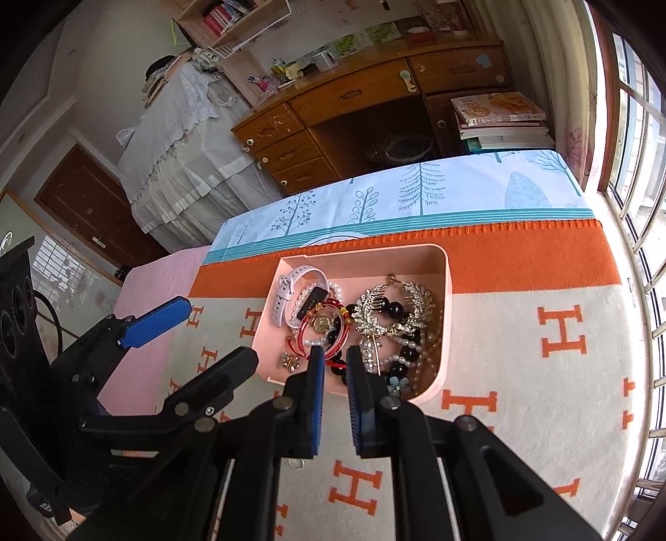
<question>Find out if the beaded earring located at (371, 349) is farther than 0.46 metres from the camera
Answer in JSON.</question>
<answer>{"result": false}</answer>
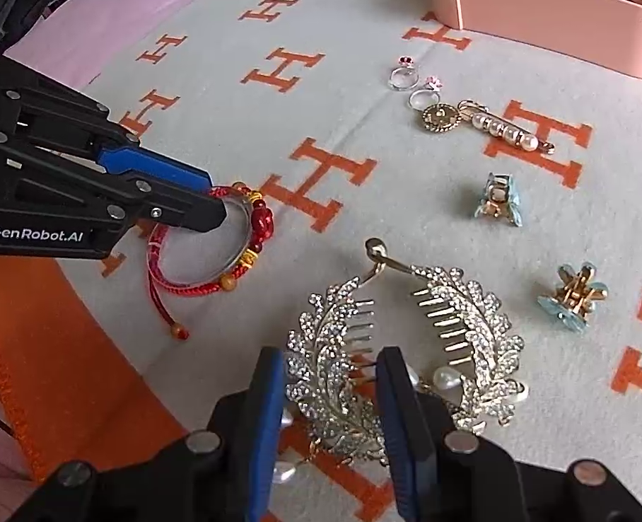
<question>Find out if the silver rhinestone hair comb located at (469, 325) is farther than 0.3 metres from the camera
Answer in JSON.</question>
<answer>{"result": false}</answer>
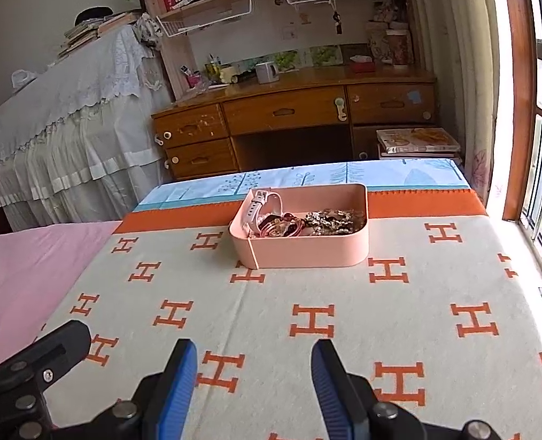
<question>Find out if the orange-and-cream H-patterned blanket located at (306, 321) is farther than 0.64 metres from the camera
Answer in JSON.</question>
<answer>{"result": false}</answer>
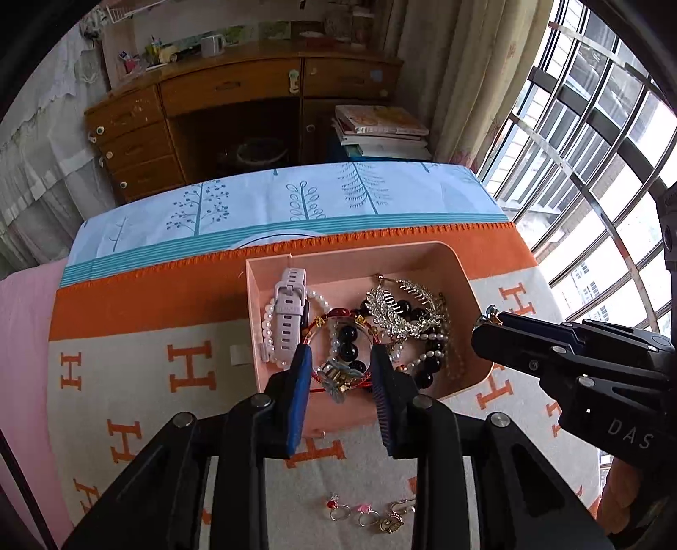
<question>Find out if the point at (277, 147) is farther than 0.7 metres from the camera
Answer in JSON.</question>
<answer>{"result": true}</answer>
